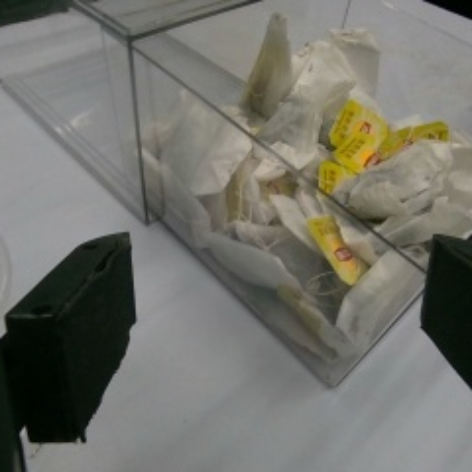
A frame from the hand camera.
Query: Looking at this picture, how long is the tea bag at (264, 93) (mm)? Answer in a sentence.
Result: At its longest, the tea bag at (264, 93) measures roughly 43 millimeters.
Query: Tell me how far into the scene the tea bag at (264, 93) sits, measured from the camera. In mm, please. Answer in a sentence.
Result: The camera sees the tea bag at (264, 93) at a depth of 243 millimeters.
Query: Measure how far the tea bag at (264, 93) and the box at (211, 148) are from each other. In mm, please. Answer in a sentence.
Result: The distance separating the tea bag at (264, 93) and the box at (211, 148) is roughly 65 millimeters.
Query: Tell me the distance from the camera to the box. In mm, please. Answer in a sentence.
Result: The camera sees the box at a depth of 200 millimeters.
